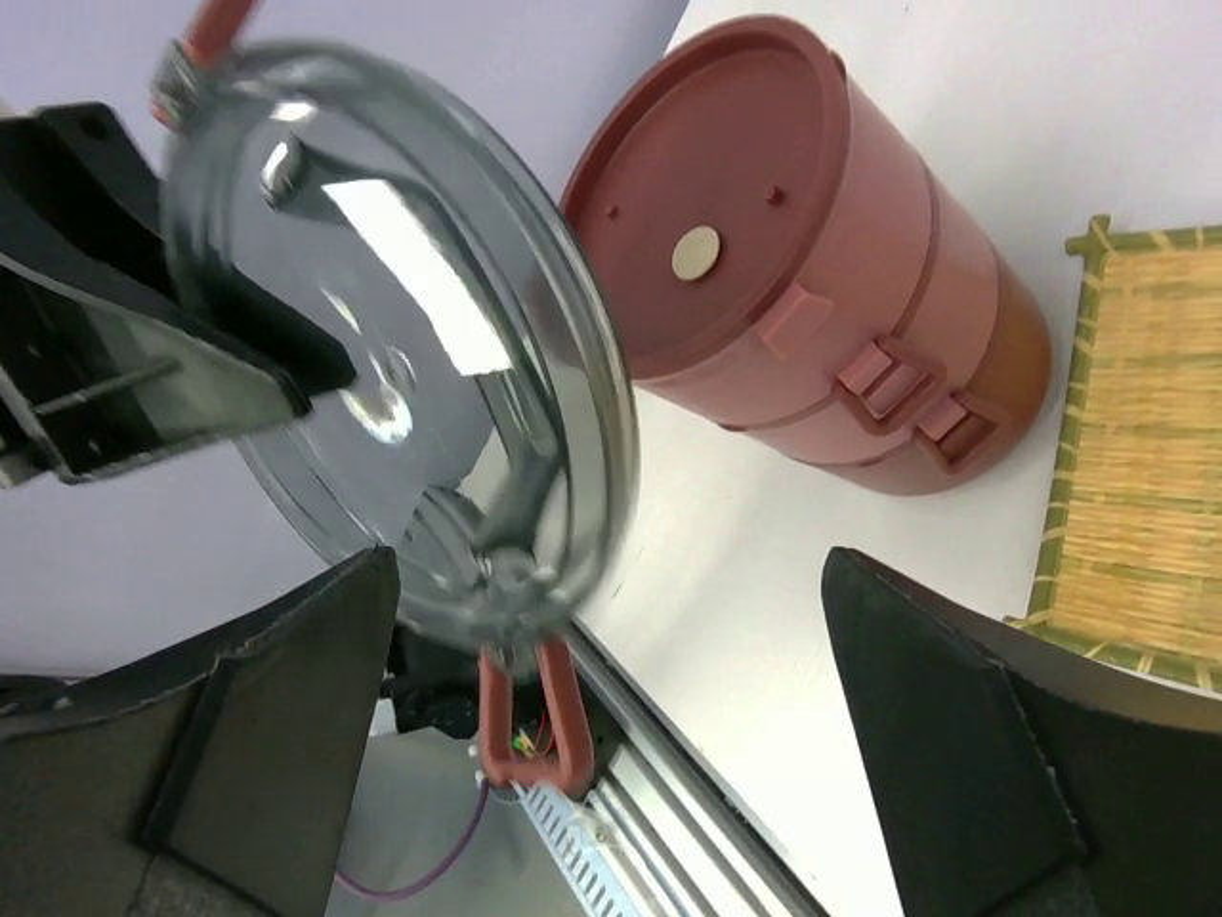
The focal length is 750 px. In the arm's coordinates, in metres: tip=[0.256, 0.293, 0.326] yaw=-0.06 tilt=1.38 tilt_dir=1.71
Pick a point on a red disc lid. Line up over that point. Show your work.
Red disc lid: pixel (701, 190)
Going straight down, the gripper lands at: (1085, 694)
Offset right in the image ≈ -0.030 m
Offset up in the image ≈ 0.172 m
Image right, in the arm's axes = (cos(yaw), sin(yaw)) = (cos(-0.06), sin(-0.06)) = (0.998, -0.060)
Image up, in the arm's axes = (-sin(yaw), cos(yaw)) = (0.060, 0.998)
Move = offset right × image right + offset up × image up = -0.030 × (0.998, -0.060) + 0.172 × (0.060, 0.998) = (-0.020, 0.173) m
Goal = tip + move = (0.256, 0.293) + (-0.020, 0.173) = (0.236, 0.466) m
Distance to move = √((-0.020)² + 0.173²) = 0.174 m
Lined up to begin with (within 0.02 m)? 0.174 ≥ 0.02, so no
